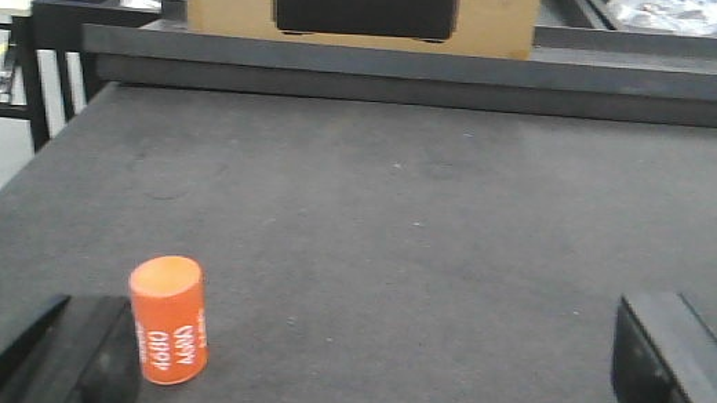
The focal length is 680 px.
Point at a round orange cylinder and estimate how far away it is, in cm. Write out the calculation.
Location: (167, 282)
Edges: (165, 257), (172, 384)
Size in the image = √((172 − 165)² + (384 − 257)²) = 127 px
Real size ≈ 9.0 cm
Distance = focal length × real size / size in the image = 680 × 9.0 / 127 = 48.2 cm
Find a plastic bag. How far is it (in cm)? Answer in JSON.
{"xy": [654, 2], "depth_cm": 163.6}
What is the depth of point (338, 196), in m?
0.721
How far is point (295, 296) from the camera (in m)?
0.577
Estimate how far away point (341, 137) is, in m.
0.838
